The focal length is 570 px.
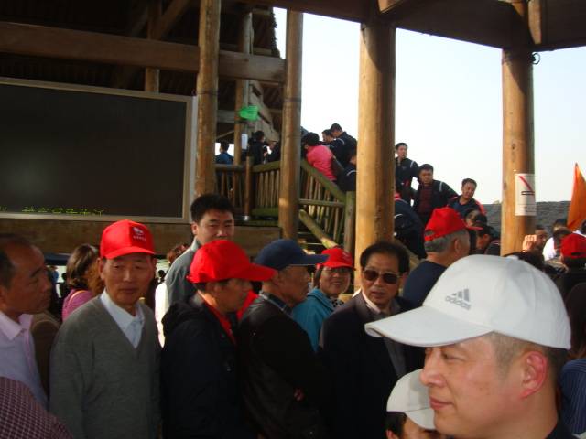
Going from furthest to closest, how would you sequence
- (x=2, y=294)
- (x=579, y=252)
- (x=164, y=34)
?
(x=164, y=34)
(x=579, y=252)
(x=2, y=294)

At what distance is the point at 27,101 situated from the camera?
726 cm

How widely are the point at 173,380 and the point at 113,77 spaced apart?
43.9 feet

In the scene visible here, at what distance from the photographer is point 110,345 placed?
224 centimetres

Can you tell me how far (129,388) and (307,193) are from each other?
7215 millimetres

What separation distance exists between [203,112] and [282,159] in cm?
142

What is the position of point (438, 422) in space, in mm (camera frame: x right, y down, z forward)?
(285, 398, 1122)

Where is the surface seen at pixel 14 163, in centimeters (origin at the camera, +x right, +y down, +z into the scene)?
(-357, -72, 732)

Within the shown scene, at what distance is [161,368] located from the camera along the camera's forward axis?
7.95 feet

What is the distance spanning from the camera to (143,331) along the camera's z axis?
245cm

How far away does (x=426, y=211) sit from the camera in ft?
27.1

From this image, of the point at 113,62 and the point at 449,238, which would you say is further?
the point at 113,62

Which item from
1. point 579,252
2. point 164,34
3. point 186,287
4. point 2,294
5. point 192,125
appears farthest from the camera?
point 164,34

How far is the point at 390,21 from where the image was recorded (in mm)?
4652

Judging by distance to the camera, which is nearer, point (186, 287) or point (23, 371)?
point (23, 371)

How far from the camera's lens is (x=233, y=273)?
249 cm

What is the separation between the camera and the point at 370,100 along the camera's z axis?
4.66 meters

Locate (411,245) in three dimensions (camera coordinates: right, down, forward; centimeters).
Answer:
(156, 34, 754)

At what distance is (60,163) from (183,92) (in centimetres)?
969

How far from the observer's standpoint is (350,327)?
2.67 meters

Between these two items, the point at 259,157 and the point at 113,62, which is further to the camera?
the point at 259,157

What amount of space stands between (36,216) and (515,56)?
5.76 m

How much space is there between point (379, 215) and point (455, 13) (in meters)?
1.80
